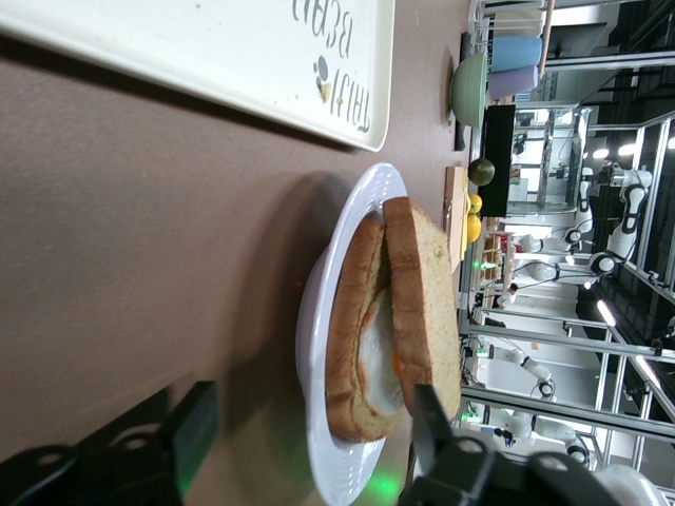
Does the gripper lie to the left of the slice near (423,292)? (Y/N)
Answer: Y.
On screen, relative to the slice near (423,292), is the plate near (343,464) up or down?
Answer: Down.
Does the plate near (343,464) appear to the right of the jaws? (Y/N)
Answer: Y.
